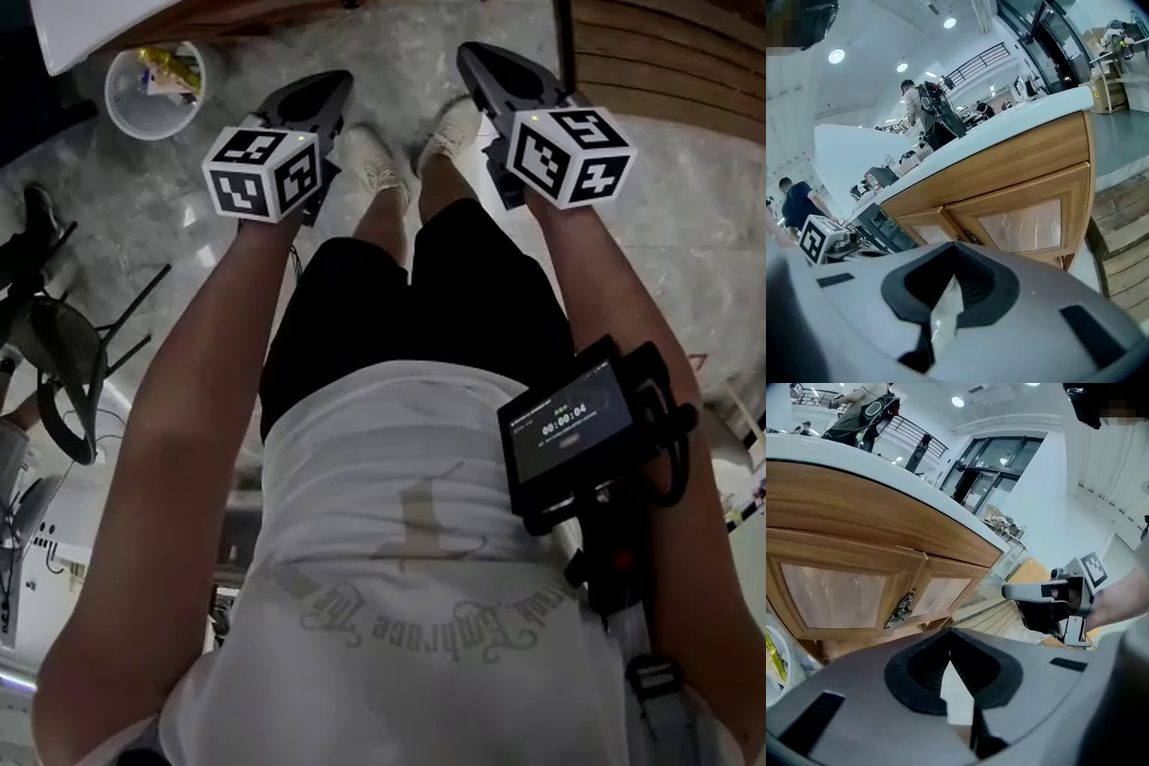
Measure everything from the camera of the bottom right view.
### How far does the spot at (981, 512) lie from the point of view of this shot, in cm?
approx. 311.7 cm

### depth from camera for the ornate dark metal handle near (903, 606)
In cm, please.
approx. 27.2 cm

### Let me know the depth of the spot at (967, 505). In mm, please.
approx. 3382 mm

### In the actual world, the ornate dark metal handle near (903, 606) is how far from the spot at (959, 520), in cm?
approx. 24.8 cm

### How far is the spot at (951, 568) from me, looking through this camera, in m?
approx. 0.272 m

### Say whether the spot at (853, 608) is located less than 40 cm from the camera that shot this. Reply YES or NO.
YES

